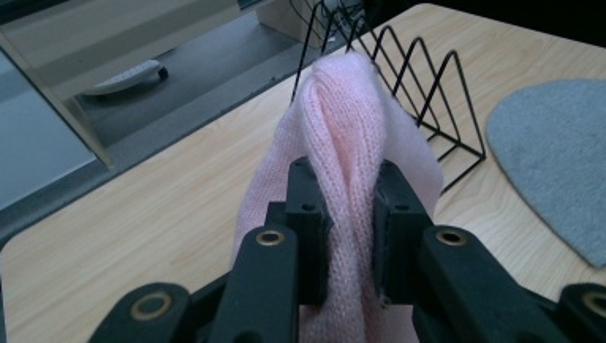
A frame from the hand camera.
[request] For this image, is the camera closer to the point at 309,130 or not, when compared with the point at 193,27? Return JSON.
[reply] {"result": true}
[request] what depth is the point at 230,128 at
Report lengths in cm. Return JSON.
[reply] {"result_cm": 50.5}
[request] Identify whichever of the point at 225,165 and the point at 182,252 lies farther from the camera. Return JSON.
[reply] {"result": "point at 225,165"}
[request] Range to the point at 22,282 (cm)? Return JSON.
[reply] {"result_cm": 38.5}
